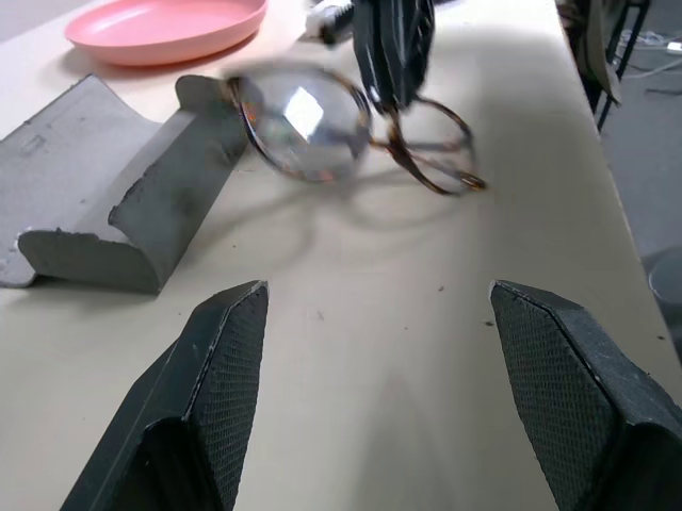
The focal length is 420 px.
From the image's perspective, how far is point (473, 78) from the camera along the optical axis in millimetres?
314

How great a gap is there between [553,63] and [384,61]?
21.0 cm

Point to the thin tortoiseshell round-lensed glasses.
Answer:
(341,132)

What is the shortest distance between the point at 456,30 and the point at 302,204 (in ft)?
0.94

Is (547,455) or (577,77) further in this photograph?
(577,77)

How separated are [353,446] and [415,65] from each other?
16.1cm

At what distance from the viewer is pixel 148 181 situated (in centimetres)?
17.6

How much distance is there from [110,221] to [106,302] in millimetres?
45

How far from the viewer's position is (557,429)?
0.236 ft

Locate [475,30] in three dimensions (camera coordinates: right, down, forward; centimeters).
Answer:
(12.6, -21.4, 39.1)

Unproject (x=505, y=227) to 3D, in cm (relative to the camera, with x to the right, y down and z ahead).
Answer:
(7.6, -1.5, 19.6)

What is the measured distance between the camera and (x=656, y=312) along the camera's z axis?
157mm

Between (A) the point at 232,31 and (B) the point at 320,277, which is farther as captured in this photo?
(A) the point at 232,31

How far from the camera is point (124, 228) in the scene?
0.16 metres

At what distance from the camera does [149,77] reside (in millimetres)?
377

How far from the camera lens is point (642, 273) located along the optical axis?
170 millimetres

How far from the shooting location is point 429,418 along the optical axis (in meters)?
0.13
